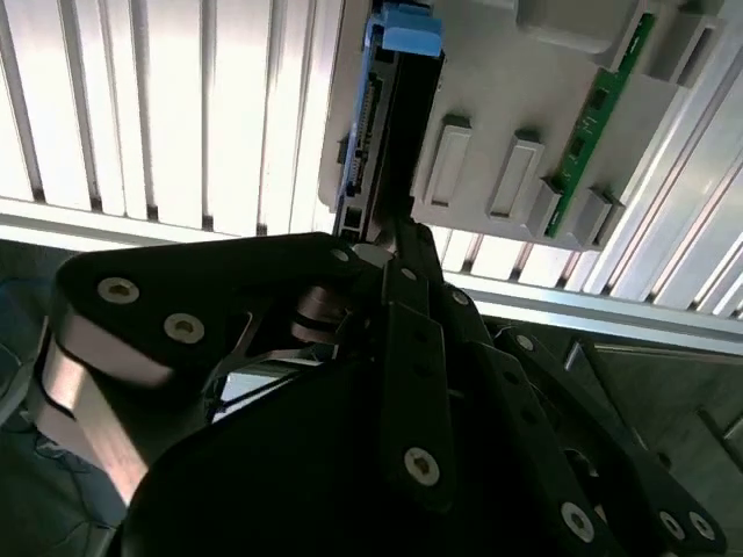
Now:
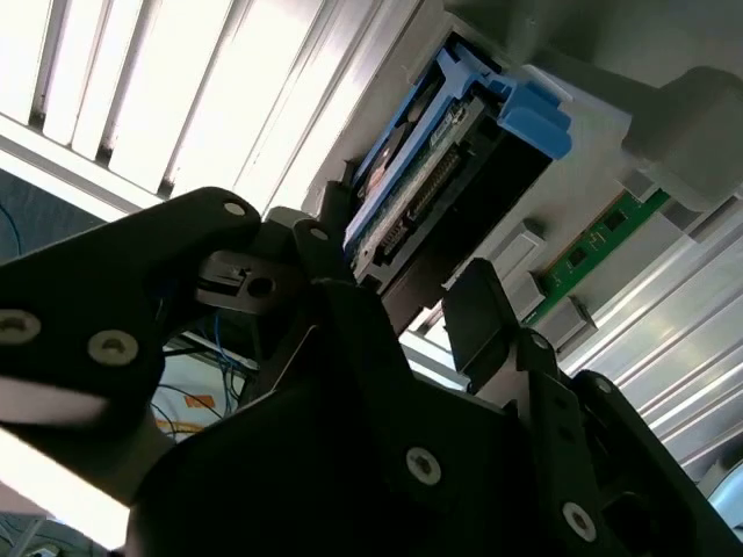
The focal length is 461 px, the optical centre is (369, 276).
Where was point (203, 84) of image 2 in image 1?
[204, 124]
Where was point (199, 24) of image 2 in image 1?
[183, 78]
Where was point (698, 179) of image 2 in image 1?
[583, 24]
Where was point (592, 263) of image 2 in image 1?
[591, 147]
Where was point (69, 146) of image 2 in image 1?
[125, 215]
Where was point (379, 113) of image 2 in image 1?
[350, 89]
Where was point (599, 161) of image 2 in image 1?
[563, 51]
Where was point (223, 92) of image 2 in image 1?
[221, 124]
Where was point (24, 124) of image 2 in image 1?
[89, 210]
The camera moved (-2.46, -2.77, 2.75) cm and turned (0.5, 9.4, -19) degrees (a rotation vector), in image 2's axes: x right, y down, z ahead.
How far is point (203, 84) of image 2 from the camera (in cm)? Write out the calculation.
In image 1: (204, 124)
Lens distortion: small
Corrected for the turn = (204, 124) rotated by (-0.5, -9.4, 19) degrees = (179, 57)
Shift in y = 57 − 84 = -27 px
Pixels from centre = 57 − 276 = -219 px
Depth = (focal length × move down − pixels from centre × move ahead) ÷ shift = (461 × (-2.77) − (-219) × 2.75) ÷ (-27) = (-1276.97 − (-602.25)) ÷ (-27) = -674.72 ÷ (-27) = 25.0 cm
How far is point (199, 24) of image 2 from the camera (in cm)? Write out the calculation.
In image 1: (183, 78)
Lens distortion: small
Corrected for the turn = (183, 78) rotated by (-0.5, -9.4, 19) degrees = (173, 3)
Shift in x = 173 − 199 = -26 px
Pixels from centre = 173 − 369 = -196 px
Depth = (focal length × move right − pixels from centre × move ahead) ÷ shift = (461 × (-2.46) − (-196) × 2.75) ÷ (-26) = (-1134.06 − (-539)) ÷ (-26) = -595.06 ÷ (-26) = 22.9 cm
